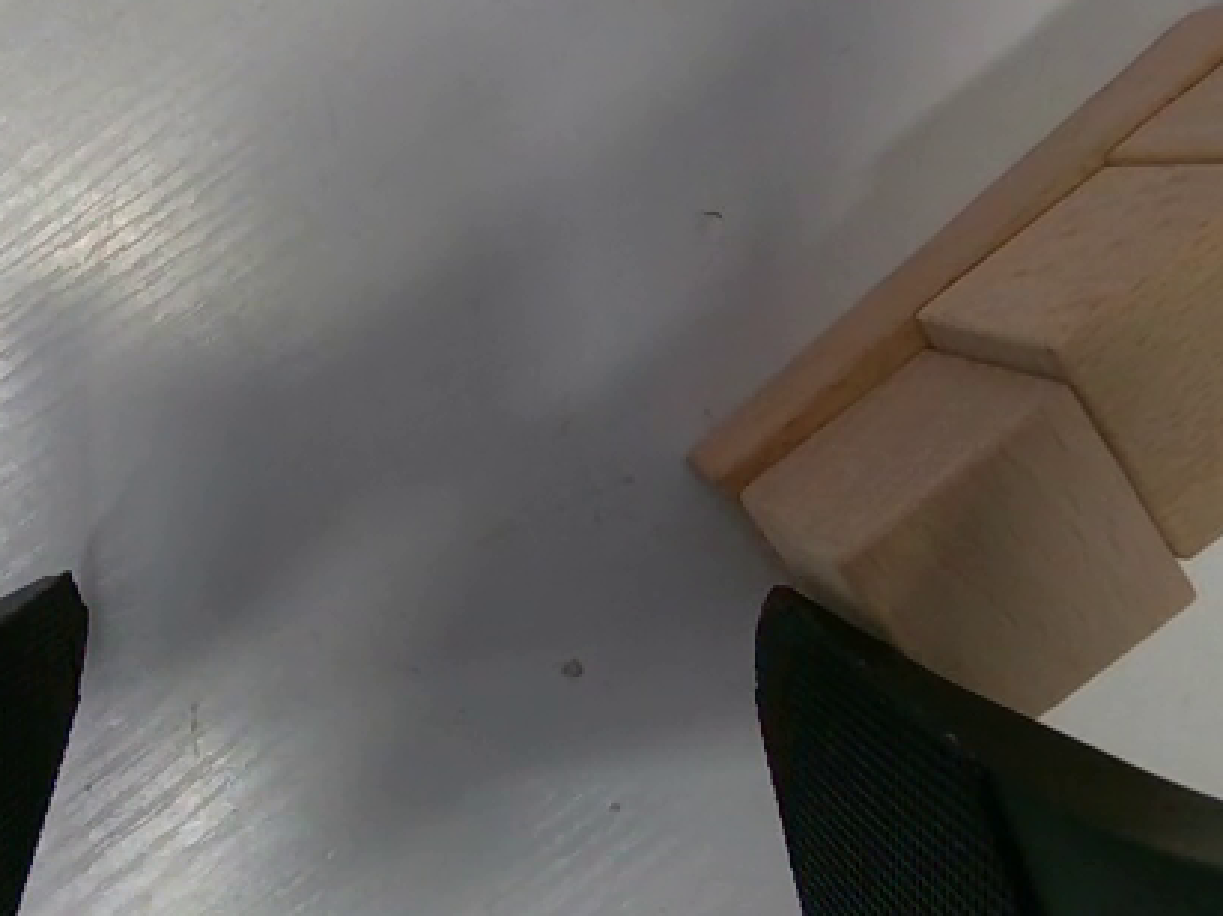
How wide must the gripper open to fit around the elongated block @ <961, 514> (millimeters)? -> 30
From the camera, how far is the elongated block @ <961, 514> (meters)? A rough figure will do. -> 0.12
